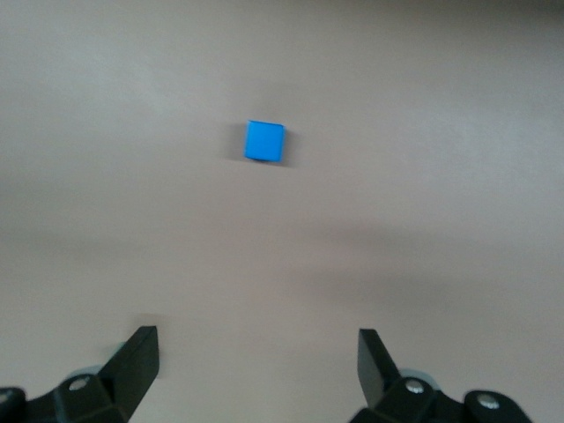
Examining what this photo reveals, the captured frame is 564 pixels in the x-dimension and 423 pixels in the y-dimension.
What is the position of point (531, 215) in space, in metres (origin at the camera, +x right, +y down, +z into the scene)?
(0.406, 0.004, 0.554)

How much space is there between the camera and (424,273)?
56.4 cm

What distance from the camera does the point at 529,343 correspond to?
1.972 feet

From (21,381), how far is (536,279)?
0.883 m

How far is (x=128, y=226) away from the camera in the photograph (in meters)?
0.522

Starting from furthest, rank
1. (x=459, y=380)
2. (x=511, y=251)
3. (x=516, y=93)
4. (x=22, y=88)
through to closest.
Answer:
1. (x=459, y=380)
2. (x=511, y=251)
3. (x=516, y=93)
4. (x=22, y=88)

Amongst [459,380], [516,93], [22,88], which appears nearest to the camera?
[22,88]

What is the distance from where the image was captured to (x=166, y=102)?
0.490 metres

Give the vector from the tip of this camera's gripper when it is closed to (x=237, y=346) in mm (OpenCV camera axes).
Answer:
(-68, 165, 408)

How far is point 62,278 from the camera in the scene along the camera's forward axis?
0.532m

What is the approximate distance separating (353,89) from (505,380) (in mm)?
582

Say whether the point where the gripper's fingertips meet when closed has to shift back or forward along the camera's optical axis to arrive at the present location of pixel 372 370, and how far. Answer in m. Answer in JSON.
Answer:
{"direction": "back", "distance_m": 0.039}

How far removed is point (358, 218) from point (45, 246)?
48.7cm

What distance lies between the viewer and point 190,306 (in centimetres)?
55.3

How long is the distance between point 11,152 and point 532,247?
829 mm

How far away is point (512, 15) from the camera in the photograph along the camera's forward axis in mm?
493

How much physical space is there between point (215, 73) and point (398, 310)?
1.559ft

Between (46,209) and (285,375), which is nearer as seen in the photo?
(46,209)

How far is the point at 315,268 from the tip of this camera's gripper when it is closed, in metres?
0.394

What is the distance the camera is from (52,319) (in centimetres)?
54.5

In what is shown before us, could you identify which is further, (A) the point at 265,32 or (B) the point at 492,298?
(B) the point at 492,298

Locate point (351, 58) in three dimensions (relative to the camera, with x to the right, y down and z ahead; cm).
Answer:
(9.7, -22.4, 49.2)

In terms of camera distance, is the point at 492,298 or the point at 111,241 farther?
the point at 492,298

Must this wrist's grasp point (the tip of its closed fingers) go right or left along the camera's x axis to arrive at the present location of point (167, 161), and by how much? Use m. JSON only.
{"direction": "left", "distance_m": 0.162}

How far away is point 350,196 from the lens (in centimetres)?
53.1

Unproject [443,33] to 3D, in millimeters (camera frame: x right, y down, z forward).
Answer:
(232, -261, 492)

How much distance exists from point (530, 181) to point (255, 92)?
0.459 m
